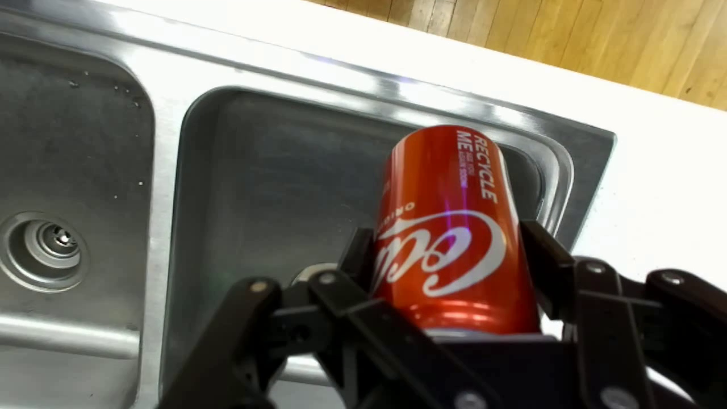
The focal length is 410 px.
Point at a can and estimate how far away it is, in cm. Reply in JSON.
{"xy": [443, 209], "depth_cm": 14.1}
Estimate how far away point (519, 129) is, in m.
0.389
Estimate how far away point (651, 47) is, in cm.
120.9
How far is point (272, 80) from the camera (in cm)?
36.1
